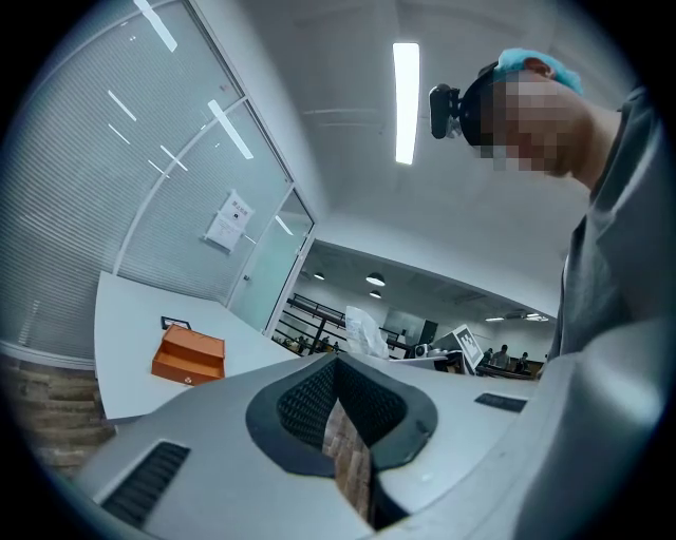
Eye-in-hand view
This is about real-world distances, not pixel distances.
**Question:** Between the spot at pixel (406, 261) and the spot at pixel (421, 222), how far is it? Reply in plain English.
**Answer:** The real-world distance between the spot at pixel (421, 222) and the spot at pixel (406, 261) is approximately 0.82 meters.

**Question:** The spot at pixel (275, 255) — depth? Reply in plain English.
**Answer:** The spot at pixel (275, 255) lies at roughly 2.10 meters from the camera.

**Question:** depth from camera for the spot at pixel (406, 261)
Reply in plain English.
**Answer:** The distance from the camera to the spot at pixel (406, 261) is 2.40 meters.

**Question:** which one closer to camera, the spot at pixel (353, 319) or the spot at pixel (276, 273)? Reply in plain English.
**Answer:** Of the spot at pixel (353, 319) and the spot at pixel (276, 273), nearest the camera position is the spot at pixel (353, 319).

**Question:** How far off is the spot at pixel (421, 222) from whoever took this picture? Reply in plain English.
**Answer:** The camera sees the spot at pixel (421, 222) at a depth of 2.56 meters.

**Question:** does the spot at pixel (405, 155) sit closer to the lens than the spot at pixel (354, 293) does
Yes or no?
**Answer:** yes

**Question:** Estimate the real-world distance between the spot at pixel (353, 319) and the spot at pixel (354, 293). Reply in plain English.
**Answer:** Between the spot at pixel (353, 319) and the spot at pixel (354, 293), the distance is 4.88 meters.

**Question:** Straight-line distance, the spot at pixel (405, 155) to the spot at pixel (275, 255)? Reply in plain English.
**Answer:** The distance separating the spot at pixel (405, 155) and the spot at pixel (275, 255) is roughly 2.02 meters.

